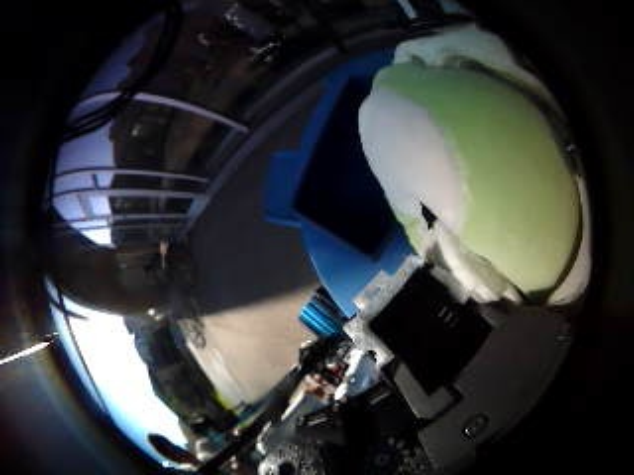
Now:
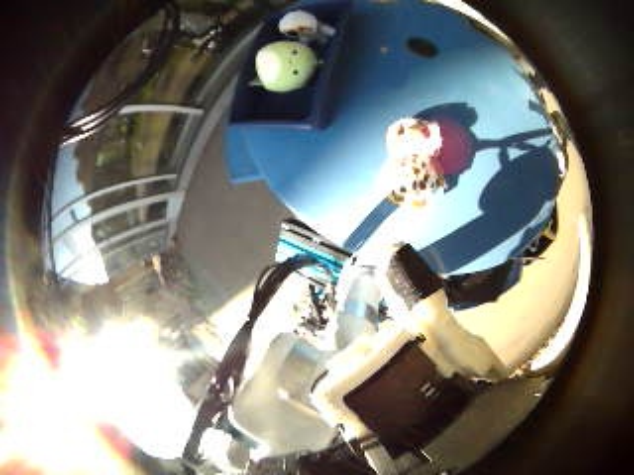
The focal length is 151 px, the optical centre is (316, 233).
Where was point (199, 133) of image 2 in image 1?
[239, 149]
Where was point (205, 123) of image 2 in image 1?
[247, 141]
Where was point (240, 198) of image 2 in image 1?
[265, 224]
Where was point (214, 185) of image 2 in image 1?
[243, 202]
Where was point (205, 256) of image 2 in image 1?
[214, 261]
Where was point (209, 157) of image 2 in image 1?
[244, 174]
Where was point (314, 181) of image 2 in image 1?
[355, 279]
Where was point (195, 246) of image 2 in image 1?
[207, 249]
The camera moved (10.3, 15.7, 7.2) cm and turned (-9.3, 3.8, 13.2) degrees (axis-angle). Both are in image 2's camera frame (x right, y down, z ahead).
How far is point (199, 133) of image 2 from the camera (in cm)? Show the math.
Match in image 1: (239, 149)
Lens distortion: too large to triangulate
Depth by eye ≈ 122.3 cm
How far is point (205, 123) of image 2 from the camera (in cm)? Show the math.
Match in image 1: (247, 141)
Lens distortion: too large to triangulate
Depth by eye ≈ 116.0 cm
